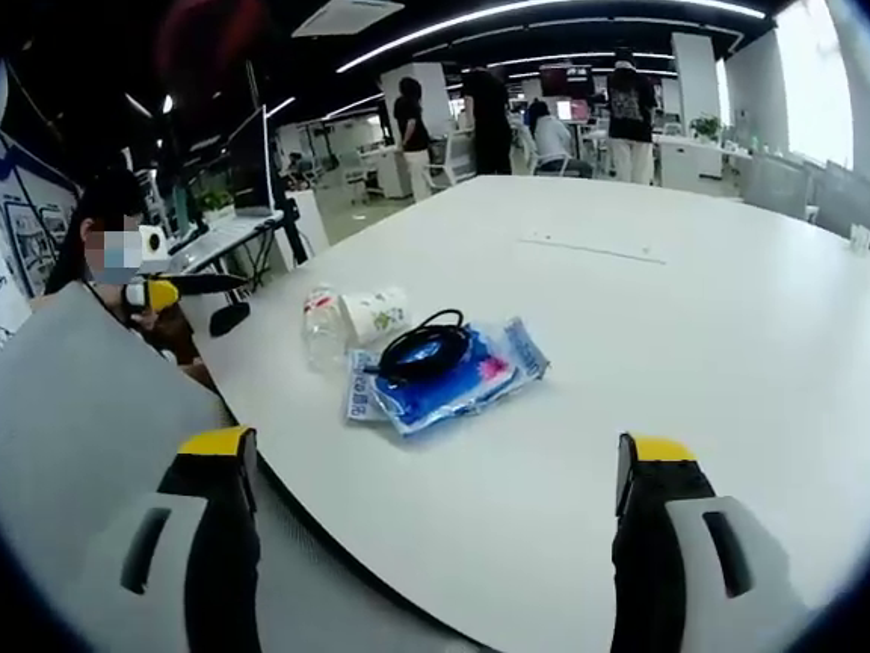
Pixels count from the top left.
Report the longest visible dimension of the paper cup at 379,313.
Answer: 3.2 inches.
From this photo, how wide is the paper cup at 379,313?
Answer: 2.2 inches.
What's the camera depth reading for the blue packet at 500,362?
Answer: 12.7 inches.
